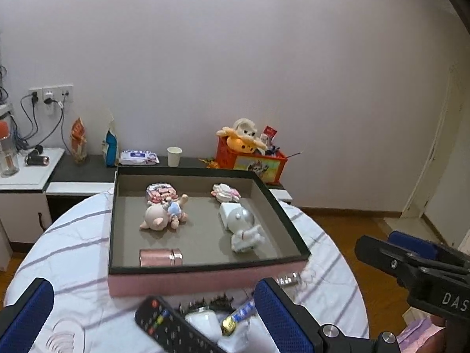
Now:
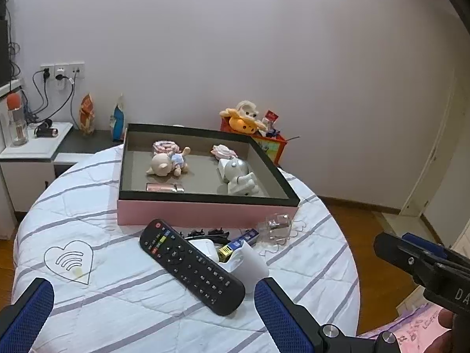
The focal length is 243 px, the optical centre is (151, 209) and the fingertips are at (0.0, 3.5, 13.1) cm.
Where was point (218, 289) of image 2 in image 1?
out of view
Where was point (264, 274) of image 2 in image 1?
[271, 352]
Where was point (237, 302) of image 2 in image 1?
out of view
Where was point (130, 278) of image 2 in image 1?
out of view
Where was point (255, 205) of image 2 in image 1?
[261, 267]
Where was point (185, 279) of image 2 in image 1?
out of view
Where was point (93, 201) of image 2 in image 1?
[82, 269]
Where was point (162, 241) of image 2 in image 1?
[160, 322]
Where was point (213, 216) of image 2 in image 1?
[215, 283]
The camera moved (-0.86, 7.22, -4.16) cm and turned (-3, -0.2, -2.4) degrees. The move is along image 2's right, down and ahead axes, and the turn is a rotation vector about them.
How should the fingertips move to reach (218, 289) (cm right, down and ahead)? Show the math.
Same point in image 1: out of view, so can't triangulate
Estimated depth ≈ 25.1 cm
Right of the camera ≈ 7.3 cm
Down from the camera ≈ 8.8 cm
From the fingertips = (right, down, depth) - fingertips = (7.3, 8.8, 25.1) - (0.0, 3.5, 13.1) = (7.3, 5.3, 12.0) cm
Between the fingers? no
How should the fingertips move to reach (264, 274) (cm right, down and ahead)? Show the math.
Same point in image 1: (271, 352)
Lens distortion: too large to triangulate
Estimated depth ≈ 25.7 cm
Right of the camera ≈ 13.3 cm
Down from the camera ≈ 7.6 cm
From the fingertips = (right, down, depth) - fingertips = (13.3, 7.6, 25.7) - (0.0, 3.5, 13.1) = (13.3, 4.1, 12.6) cm
Between the fingers? no
